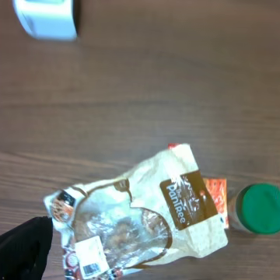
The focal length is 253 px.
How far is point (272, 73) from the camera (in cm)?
48.5
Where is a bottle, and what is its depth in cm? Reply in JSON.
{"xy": [262, 209], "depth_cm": 32.8}
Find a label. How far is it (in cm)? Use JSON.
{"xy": [88, 253], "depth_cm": 33.7}
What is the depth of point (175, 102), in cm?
44.6
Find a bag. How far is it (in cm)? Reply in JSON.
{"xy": [137, 222], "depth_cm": 34.5}
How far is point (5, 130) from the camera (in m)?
0.402
